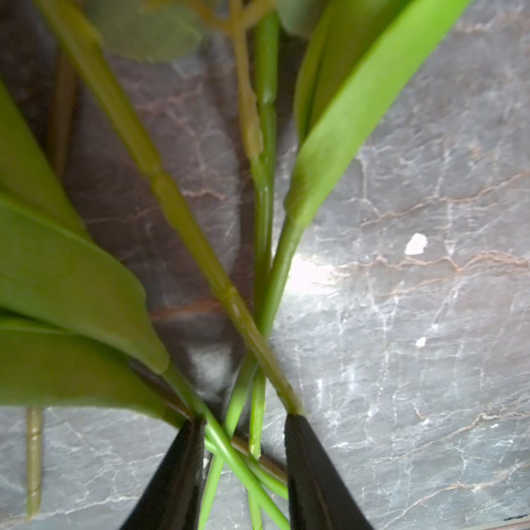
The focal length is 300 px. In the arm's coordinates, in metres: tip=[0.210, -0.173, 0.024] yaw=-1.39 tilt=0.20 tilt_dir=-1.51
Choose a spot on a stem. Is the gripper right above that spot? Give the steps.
Stem: pixel (75, 34)
Where the gripper would land: (238, 401)
Error right in the picture ≈ -0.029 m
Error up in the picture ≈ 0.099 m
Picture right, in the arm's axes = (cos(yaw), sin(yaw)) = (cos(-1.39), sin(-1.39)) = (0.180, -0.984)
Picture up, in the arm's axes = (-sin(yaw), cos(yaw)) = (0.984, 0.180)
Move = error right × picture right + error up × picture up = -0.029 × (0.180, -0.984) + 0.099 × (0.984, 0.180) = (0.092, 0.046) m
New position = tip + move = (0.210, -0.173) + (0.092, 0.046) = (0.302, -0.127) m
Distance to move = √(0.092² + 0.046²) = 0.103 m
Lined up (within 0.02 m)? 0.103 ≥ 0.02, so no
